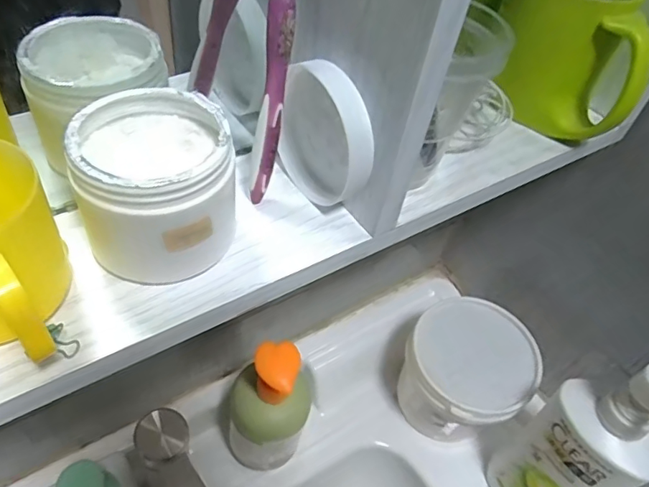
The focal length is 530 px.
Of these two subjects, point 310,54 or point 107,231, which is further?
point 310,54

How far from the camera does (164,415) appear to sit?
0.406 meters

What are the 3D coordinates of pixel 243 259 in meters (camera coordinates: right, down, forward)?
(-0.044, 0.009, 0.281)

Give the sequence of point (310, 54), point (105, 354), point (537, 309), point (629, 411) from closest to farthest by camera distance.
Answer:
point (105, 354)
point (310, 54)
point (629, 411)
point (537, 309)

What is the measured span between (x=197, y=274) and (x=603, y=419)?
34.6 cm

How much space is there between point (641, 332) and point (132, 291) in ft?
1.510

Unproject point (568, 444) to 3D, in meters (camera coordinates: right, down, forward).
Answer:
(0.200, 0.166, 0.453)

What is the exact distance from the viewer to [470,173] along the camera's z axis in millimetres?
356

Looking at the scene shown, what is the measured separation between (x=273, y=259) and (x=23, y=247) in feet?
0.401

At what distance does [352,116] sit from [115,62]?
0.514ft

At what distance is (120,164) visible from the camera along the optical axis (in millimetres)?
259

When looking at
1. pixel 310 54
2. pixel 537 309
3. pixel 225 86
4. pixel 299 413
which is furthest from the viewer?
pixel 537 309

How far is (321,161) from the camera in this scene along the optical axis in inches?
12.59

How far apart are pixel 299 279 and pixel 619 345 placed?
390 millimetres

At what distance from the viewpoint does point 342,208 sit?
1.048ft

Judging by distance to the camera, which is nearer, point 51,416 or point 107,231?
point 107,231

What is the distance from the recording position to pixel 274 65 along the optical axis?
267 millimetres

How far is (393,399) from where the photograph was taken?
62.4 centimetres

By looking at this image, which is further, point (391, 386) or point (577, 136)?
point (391, 386)

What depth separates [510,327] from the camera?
22.08 inches

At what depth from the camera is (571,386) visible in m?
0.460

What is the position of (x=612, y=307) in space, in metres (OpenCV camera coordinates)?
(0.272, 0.061, 0.522)

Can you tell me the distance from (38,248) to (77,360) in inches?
2.12
